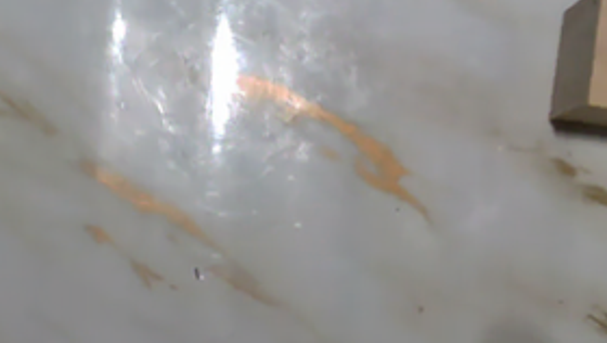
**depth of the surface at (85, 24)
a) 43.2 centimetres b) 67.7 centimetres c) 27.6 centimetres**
a

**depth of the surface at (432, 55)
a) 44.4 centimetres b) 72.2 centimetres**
a

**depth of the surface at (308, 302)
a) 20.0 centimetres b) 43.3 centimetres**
b

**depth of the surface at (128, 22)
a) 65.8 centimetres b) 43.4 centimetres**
b

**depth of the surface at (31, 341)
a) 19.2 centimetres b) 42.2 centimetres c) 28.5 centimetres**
b

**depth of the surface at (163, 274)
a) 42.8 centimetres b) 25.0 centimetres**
a

